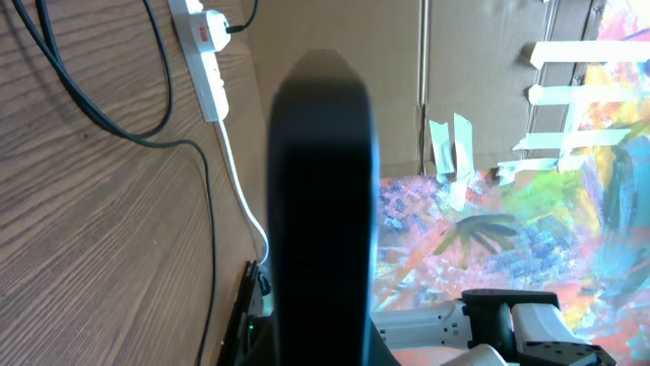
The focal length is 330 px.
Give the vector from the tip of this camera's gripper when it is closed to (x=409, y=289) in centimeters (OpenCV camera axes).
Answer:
(32.2, 37.0, 116.6)

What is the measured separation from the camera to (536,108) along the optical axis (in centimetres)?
92.9

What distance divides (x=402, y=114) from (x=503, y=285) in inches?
31.95

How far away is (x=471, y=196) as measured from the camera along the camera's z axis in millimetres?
1070

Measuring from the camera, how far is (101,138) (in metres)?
0.280

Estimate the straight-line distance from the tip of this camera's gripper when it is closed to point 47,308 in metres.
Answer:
0.225

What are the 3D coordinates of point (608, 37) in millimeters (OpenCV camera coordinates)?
(730, -378, 843)

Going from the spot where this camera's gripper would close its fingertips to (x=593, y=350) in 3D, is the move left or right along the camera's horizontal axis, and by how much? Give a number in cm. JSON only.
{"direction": "right", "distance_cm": 21.4}

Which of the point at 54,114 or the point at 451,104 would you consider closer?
the point at 54,114

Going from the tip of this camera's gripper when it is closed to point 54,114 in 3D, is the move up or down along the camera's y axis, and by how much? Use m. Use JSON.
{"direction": "up", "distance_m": 0.084}

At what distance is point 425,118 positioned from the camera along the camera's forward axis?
0.941 metres

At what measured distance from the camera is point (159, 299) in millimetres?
344

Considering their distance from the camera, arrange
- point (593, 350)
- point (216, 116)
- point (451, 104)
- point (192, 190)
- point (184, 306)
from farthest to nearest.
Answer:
point (451, 104)
point (216, 116)
point (192, 190)
point (184, 306)
point (593, 350)

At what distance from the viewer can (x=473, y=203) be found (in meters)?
1.082

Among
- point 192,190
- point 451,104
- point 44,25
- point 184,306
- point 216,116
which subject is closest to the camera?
point 44,25

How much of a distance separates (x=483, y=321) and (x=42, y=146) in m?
0.526

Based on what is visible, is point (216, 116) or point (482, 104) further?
point (482, 104)

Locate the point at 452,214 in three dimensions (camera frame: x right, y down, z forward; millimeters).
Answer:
(422, 101, 1100)

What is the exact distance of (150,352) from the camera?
31.9 cm

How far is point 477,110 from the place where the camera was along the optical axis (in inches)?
36.62

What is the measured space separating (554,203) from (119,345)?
1235mm

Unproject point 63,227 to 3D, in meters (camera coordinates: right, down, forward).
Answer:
(-0.188, 0.031, 0.234)

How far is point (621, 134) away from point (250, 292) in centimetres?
114.0

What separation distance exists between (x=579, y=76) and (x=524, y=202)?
40.4 centimetres

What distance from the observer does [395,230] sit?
1134 millimetres

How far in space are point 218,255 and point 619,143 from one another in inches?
46.51

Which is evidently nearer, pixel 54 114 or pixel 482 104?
pixel 54 114
